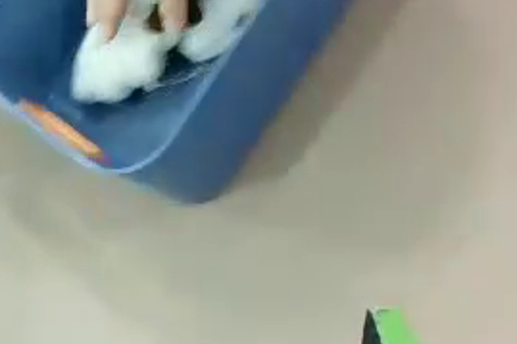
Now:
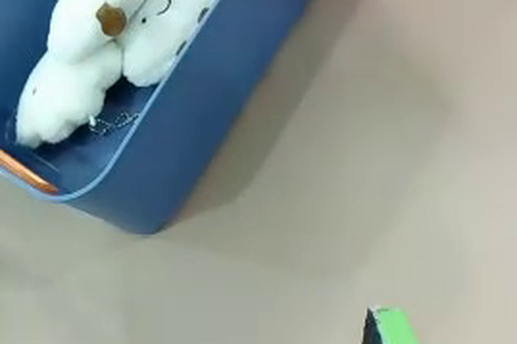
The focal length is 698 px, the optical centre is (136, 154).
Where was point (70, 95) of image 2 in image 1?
[126, 60]
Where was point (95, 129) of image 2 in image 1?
[151, 93]
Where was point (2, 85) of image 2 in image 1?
[53, 40]
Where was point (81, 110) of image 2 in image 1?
[138, 76]
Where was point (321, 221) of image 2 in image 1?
[381, 199]
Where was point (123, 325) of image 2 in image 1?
[175, 296]
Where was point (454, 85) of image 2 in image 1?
out of view
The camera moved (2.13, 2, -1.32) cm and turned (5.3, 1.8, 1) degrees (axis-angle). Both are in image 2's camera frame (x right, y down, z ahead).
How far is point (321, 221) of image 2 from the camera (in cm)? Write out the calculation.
Same point in image 1: (381, 199)
Lens distortion: too large to triangulate
Depth: about 40.9 cm
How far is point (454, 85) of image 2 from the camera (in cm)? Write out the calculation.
Same point in image 1: out of view, so can't triangulate
Depth: about 39.9 cm
